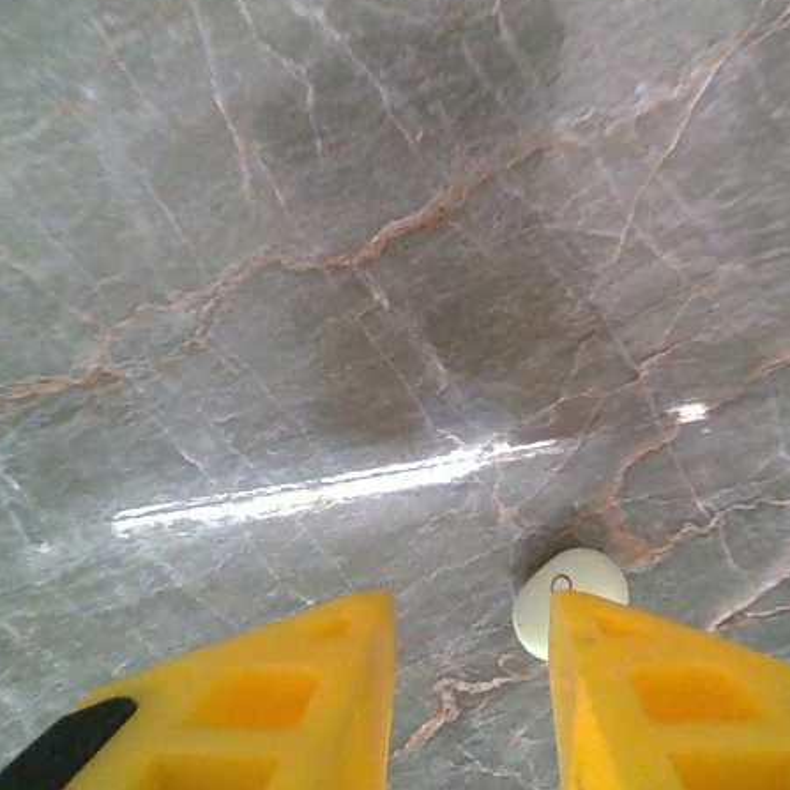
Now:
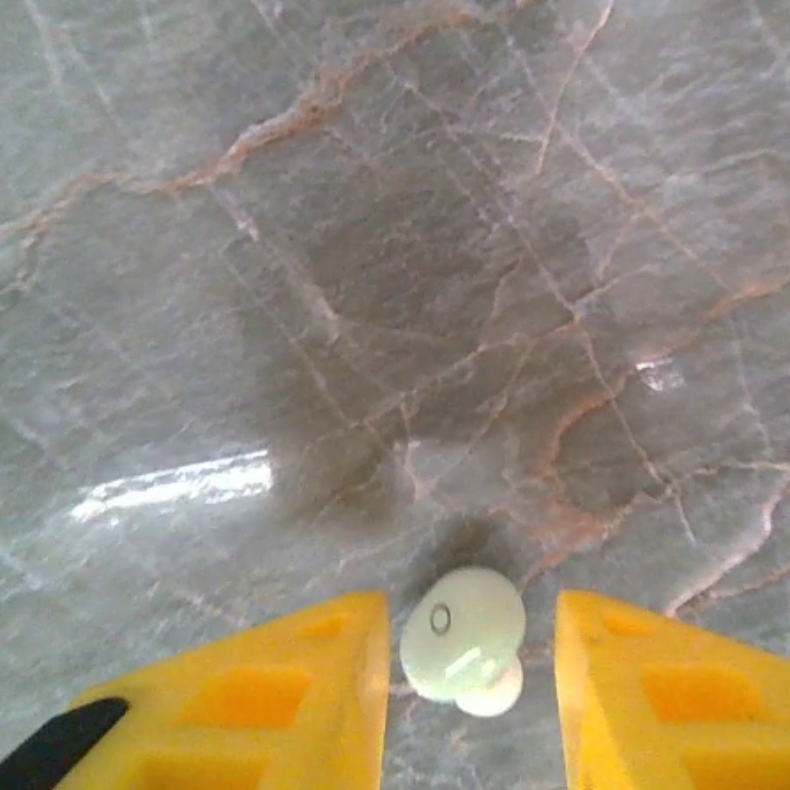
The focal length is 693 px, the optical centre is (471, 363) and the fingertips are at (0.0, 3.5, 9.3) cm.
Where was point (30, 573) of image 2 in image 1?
[176, 573]
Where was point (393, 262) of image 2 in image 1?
[495, 328]
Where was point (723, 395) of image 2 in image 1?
[762, 442]
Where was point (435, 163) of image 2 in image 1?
[534, 252]
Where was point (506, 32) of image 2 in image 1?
[596, 154]
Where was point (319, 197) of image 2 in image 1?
[439, 276]
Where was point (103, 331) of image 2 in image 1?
[258, 377]
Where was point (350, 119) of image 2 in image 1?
[469, 217]
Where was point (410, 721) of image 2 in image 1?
[479, 717]
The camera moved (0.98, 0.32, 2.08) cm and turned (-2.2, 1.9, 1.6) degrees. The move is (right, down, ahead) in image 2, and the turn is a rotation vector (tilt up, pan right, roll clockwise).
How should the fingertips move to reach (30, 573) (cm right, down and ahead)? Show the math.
Same point in image 1: (176, 573)
Lens distortion: small
With the camera's turn undone = (176, 573) rotated by (2.2, -1.9, -1.6) degrees = (158, 556)
Parallax in x = 158 - 30 = 128 px
Pixels from centre = 158 - 471 = -313 px
Depth = (focal length * move right - pixels from centre * move ahead) / parallax = (693 * 0.98 - (-313) * 2.08) / 128 = (679.14 - (-651.04)) / 128 = 1330.18 / 128 = 10.4 cm
Right of the camera = (x - centre x) * depth / focal length = (30 - 471) * 10.4 / 693 = -6.6 cm
Down from the camera = (y - centre y) * depth / focal length = (573 - 363) * 10.4 / 693 = 3.2 cm
From the fingertips = (right, down, depth) - fingertips = (-6.6, 3.2, 10.4) - (0.0, 3.5, 9.3) = (-6.6, -0.3, 1.1) cm
Is that point where the fingertips would close? no
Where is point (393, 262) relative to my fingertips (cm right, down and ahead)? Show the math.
Same point in image 1: (495, 328)
Lens distortion: small
With the camera's turn undone = (495, 328) rotated by (2.2, -1.9, -1.6) degrees = (471, 301)
Parallax in x = 471 - 393 = 78 px
Pixels from centre = 471 - 471 = 0 px
Depth = (focal length * move right - pixels from centre * move ahead) / parallax = (693 * 0.98 - 0 * 2.08) / 78 = (679.14 - 0) / 78 = 679.14 / 78 = 8.7 cm
Right of the camera = (x - centre x) * depth / focal length = (393 - 471) * 8.7 / 693 = -1.0 cm
Down from the camera = (y - centre y) * depth / focal length = (262 - 363) * 8.7 / 693 = -1.3 cm
From the fingertips = (right, down, depth) - fingertips = (-1.0, -1.3, 8.7) - (0.0, 3.5, 9.3) = (-1.0, -4.8, -0.6) cm
Is that point where the fingertips would close? no
